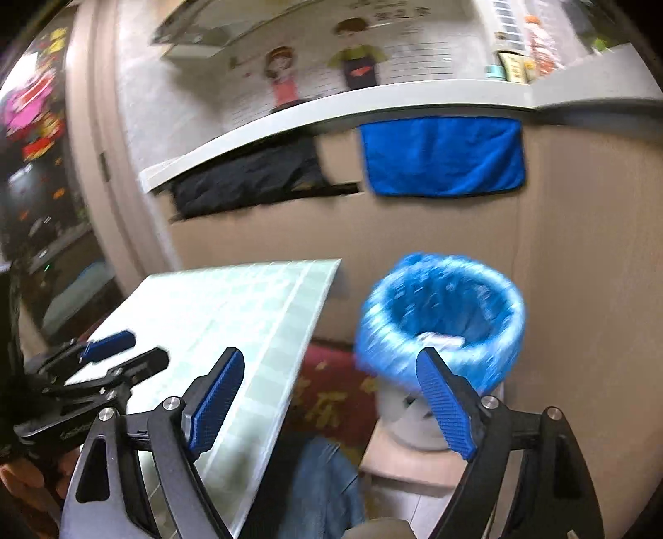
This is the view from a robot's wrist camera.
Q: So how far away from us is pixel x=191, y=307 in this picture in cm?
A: 46.2 centimetres
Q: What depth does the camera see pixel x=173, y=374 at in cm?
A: 30.5 centimetres
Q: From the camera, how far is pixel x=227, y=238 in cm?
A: 84.3 centimetres
